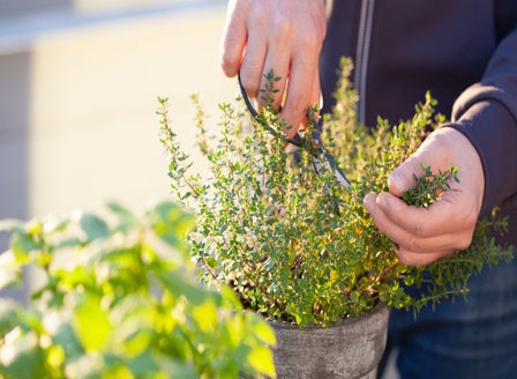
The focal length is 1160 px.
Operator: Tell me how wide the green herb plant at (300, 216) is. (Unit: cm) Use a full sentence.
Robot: In reality, the green herb plant at (300, 216) is 27.9 centimetres wide.
